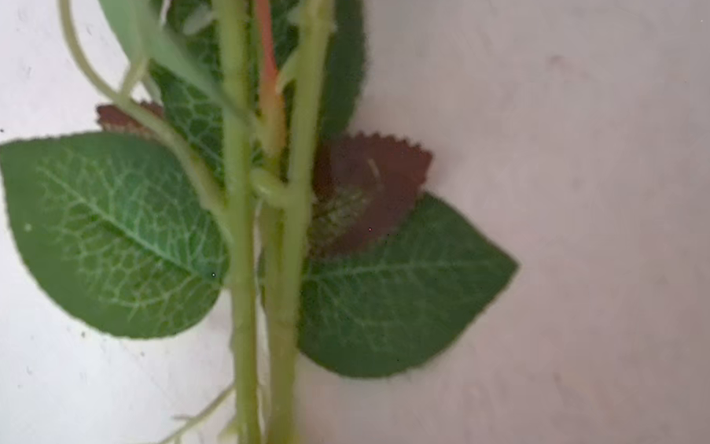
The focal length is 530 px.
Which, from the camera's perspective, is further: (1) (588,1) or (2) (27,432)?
(2) (27,432)

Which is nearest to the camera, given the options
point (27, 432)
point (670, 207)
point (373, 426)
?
point (670, 207)

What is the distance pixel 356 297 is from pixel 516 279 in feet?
0.077

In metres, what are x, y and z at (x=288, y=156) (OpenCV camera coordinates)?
(-0.011, -0.010, 0.081)

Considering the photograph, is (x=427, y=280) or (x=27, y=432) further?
(x=27, y=432)

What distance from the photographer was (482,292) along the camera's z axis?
0.266 feet

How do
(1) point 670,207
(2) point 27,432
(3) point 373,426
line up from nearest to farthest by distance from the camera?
(1) point 670,207 < (3) point 373,426 < (2) point 27,432

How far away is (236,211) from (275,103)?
17mm

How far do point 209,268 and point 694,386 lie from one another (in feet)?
0.219

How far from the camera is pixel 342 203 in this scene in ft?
0.280

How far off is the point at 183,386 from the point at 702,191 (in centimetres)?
9.7

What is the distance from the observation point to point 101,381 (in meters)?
0.128

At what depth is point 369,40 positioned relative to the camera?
8.6 centimetres

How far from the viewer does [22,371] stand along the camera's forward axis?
146mm

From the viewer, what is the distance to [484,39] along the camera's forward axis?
7.8 cm

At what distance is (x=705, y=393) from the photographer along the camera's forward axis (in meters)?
0.071

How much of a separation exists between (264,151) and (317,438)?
2.02 inches

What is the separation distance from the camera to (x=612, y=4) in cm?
7.1

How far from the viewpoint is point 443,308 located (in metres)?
0.083

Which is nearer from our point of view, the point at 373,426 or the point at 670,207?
the point at 670,207

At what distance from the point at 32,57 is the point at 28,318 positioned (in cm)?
7.1

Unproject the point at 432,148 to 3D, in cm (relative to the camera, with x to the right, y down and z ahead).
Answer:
(1.1, -1.0, 8.3)

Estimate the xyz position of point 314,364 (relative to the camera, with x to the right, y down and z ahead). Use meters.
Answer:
(-0.008, 0.025, 0.097)
